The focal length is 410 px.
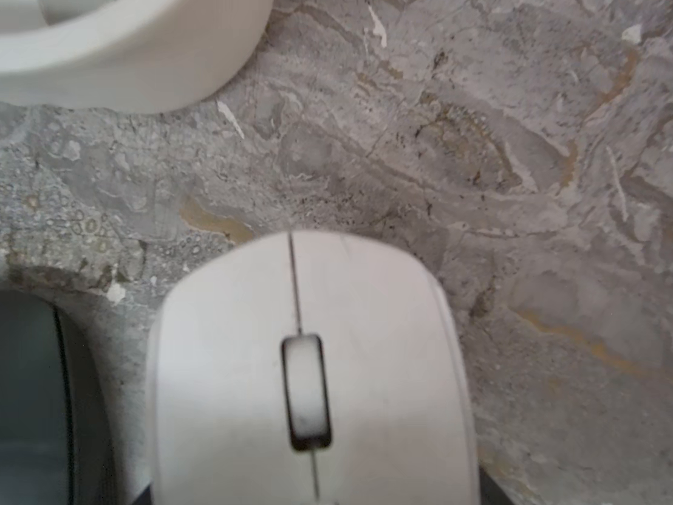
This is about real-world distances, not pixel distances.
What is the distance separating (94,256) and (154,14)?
0.09 meters

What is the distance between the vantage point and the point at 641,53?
132 millimetres

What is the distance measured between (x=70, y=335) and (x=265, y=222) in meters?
0.07

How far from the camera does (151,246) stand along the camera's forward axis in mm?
133

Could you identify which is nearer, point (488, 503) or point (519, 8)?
point (488, 503)

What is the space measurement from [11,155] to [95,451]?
9.3 centimetres

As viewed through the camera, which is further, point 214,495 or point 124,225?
point 124,225

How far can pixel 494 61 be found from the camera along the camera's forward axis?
0.432 feet

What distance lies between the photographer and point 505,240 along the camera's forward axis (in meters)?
0.13

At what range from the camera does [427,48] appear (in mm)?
131

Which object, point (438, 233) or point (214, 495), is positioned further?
point (438, 233)

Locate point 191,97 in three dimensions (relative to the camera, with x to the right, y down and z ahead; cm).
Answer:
(-4.4, -4.4, 12.3)

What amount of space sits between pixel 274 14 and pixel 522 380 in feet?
0.45

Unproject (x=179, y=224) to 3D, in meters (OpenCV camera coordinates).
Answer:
(-0.052, -0.009, 0.133)

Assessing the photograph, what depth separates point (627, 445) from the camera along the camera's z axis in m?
0.14

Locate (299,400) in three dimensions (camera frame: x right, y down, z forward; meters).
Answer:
(-0.006, 0.024, 0.070)

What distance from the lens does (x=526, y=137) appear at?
0.13 meters

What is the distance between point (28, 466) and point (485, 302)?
140 mm

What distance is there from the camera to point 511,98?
13.2cm

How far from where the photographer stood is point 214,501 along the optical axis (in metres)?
0.07

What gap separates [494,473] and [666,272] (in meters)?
0.08
